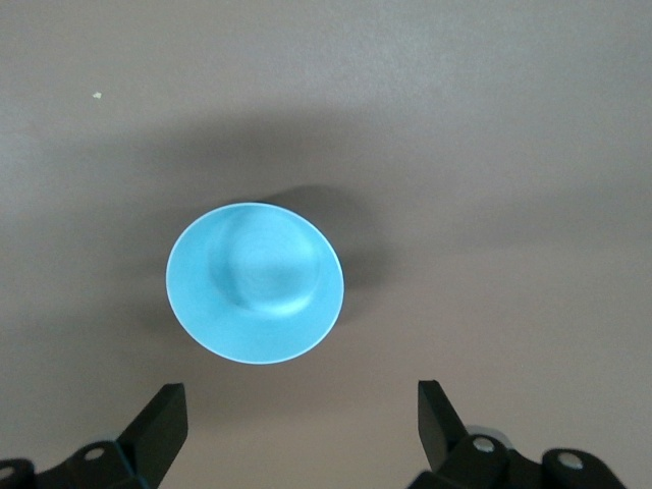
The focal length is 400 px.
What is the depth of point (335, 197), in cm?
29.2
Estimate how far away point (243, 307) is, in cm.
32.2
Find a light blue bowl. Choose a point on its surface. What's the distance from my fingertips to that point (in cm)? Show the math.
Where the fingertips would meet: at (302, 389), depth ≈ 16.4 cm
Light blue bowl: at (255, 280), depth ≈ 31.6 cm
Ahead = object depth - fingertip depth = 31.6 - 16.4 = 15.2 cm
Right of the fingertips ≈ -4.8 cm
Down from the fingertips ≈ -3.2 cm
Straight-line distance = sqrt(ahead^2 + right^2 + down^2) = sqrt(15.2^2 + (-4.8)^2 + (-3.2)^2) = 16.3 cm
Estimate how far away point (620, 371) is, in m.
0.34
